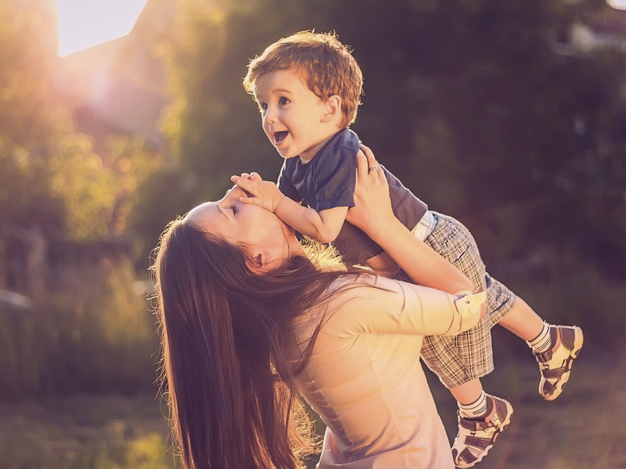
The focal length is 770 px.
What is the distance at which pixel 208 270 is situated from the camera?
2081 mm

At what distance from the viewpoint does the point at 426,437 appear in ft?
6.69

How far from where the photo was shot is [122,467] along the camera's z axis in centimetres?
588

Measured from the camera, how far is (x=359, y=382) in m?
2.00

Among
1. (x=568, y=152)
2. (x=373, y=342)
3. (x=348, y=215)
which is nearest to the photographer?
(x=373, y=342)

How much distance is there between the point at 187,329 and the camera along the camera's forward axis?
2120 millimetres

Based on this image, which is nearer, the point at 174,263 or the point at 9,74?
the point at 174,263

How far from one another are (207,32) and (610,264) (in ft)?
26.6

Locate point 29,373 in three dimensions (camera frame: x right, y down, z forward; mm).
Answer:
(-2907, 1425, 7923)

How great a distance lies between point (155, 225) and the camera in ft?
33.6

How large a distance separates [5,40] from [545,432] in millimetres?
6422

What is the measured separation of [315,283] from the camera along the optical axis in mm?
2092

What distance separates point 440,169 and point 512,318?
6298mm

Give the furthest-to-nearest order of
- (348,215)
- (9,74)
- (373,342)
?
1. (9,74)
2. (348,215)
3. (373,342)

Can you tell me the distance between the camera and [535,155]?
9.45 m

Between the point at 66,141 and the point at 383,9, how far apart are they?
4.23 meters

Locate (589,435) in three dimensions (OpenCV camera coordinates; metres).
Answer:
(2.32, 1.69, 6.47)

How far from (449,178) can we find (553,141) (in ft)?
4.97

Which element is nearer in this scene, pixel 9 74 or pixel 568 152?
pixel 9 74

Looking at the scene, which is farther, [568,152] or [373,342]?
[568,152]

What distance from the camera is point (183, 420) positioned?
2212 millimetres

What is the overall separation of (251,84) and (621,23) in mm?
14491

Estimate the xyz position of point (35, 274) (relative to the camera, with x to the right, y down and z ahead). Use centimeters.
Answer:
(-431, 62, 1198)
